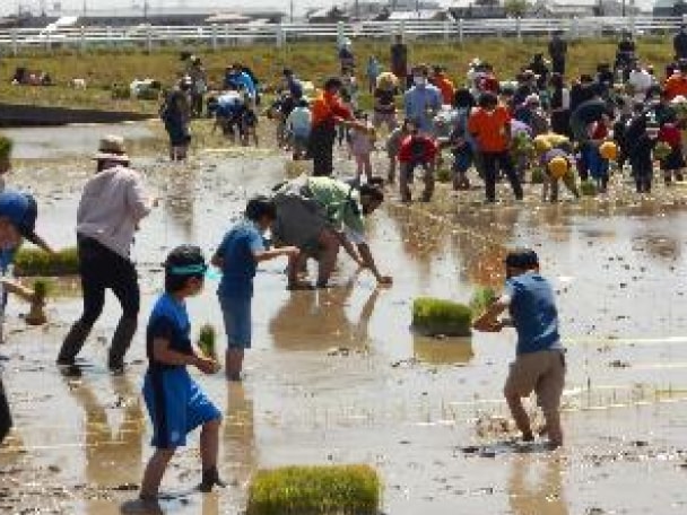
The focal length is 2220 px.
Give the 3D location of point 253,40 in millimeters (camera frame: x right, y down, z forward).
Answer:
(-2359, -5712, 58328)

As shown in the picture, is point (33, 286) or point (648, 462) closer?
point (648, 462)

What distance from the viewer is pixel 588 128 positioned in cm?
2848

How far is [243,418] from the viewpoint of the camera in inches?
548

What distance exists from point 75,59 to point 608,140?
28663 millimetres

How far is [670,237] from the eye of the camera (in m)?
23.1

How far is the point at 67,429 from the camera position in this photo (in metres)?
13.5

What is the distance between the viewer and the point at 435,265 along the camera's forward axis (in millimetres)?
21241

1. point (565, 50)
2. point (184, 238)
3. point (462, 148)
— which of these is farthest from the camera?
point (565, 50)

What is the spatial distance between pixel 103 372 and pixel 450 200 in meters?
12.0

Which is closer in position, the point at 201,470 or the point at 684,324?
the point at 201,470

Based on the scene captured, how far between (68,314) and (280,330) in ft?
6.28

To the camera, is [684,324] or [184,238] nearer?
[684,324]

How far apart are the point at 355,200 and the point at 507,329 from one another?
2592 millimetres

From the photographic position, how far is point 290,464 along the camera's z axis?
1244 centimetres

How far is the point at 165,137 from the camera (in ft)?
126

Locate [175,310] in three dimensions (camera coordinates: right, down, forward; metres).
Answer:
(-0.87, 0.27, 11.50)

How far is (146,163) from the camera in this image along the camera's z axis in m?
32.9

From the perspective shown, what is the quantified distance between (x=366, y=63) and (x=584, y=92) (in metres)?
24.0

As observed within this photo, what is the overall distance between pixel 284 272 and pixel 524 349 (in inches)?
308

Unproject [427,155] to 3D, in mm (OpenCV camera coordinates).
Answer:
(998, -1212, 26336)

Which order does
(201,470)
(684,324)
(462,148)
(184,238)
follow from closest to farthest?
(201,470) → (684,324) → (184,238) → (462,148)

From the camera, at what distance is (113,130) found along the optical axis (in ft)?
133
